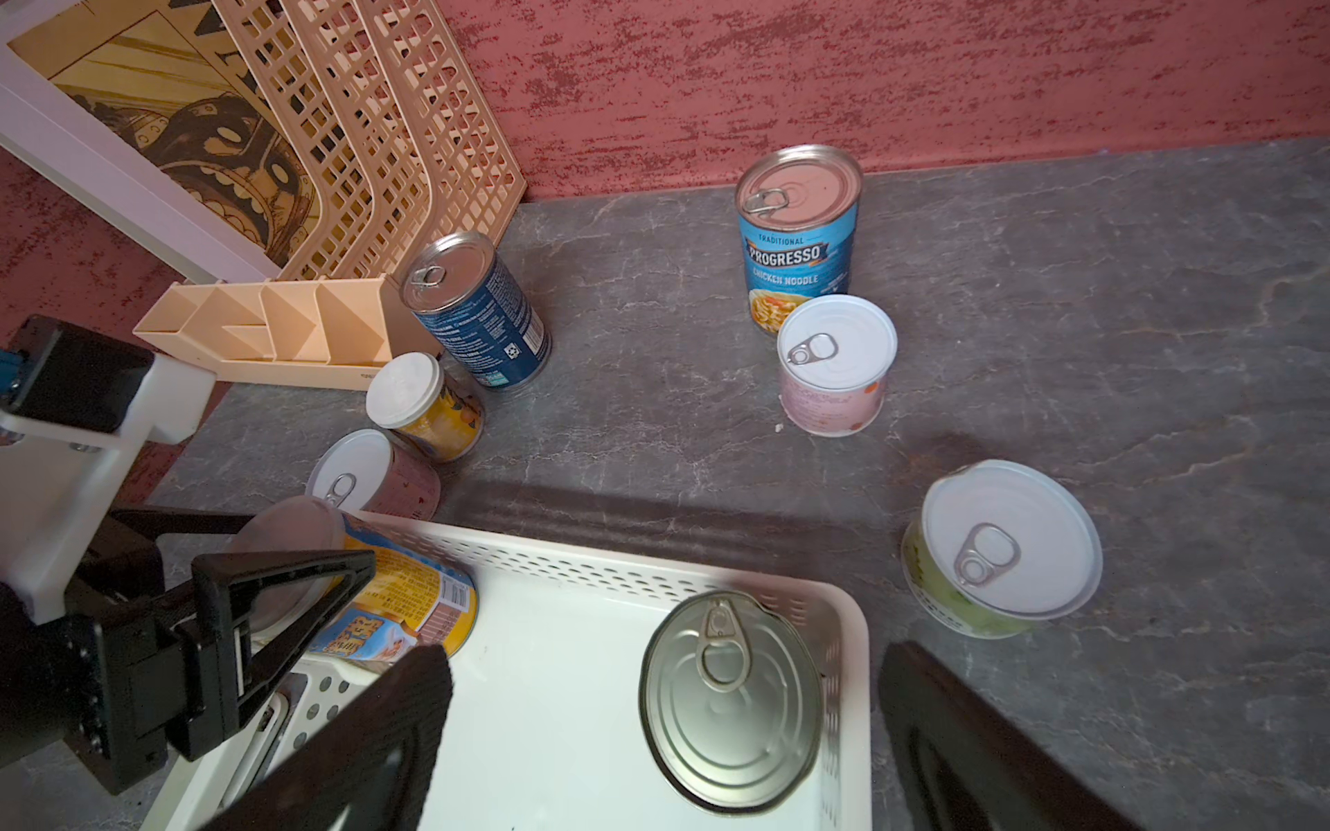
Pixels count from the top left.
How wide is the dark blue can at (482, 323), so I know how far to open the claw (millimetres)?
It's about 80 millimeters across.
Please tell me whether the white-capped yellow can at (417, 399) or the pale pink can at (836, 366) is farther from the camera.
Farther: the white-capped yellow can
Which has the larger distance to the camera, the dark blue can at (482, 323) or the held can at (407, 587)?
the dark blue can
need width of the Progresso soup can at (799, 237)
Use millimetres.
Around 76 millimeters, I'd say.
I'd like to know which is nearer the camera: the tomato can at (730, 720) or the Progresso soup can at (799, 237).
The nearer one is the tomato can.
